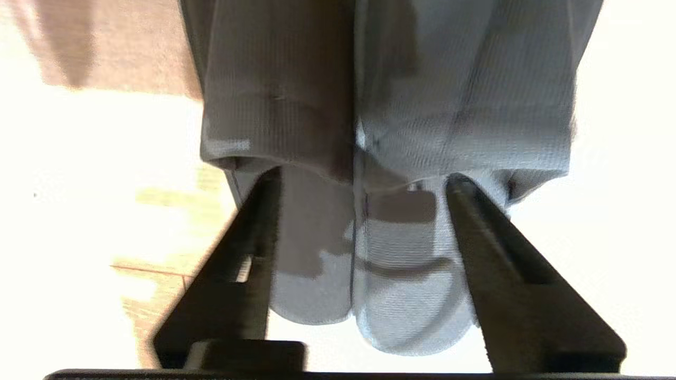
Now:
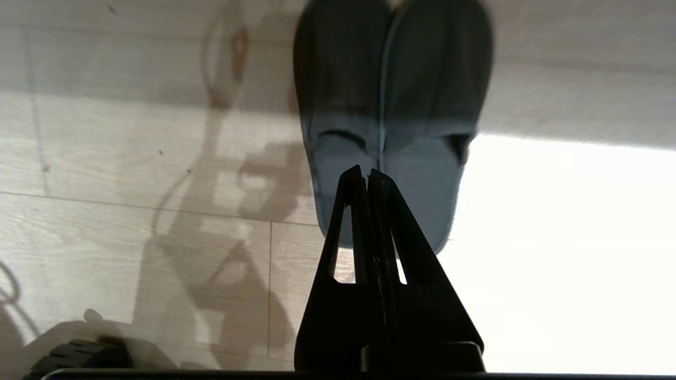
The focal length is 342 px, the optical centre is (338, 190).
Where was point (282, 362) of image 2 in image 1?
out of view
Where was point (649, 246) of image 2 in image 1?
out of view
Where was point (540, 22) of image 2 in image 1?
out of view
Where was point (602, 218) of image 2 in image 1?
out of view
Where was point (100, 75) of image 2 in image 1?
out of view
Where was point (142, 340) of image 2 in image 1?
out of view
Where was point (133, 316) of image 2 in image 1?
out of view
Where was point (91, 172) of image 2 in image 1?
out of view
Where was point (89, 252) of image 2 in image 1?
out of view
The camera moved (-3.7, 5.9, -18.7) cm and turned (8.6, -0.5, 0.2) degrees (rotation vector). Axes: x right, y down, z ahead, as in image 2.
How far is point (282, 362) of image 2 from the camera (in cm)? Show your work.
Same point in image 1: out of view, so can't triangulate
Depth: about 44.7 cm
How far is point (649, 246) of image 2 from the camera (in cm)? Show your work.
Same point in image 1: out of view, so can't triangulate
Depth: about 36.6 cm
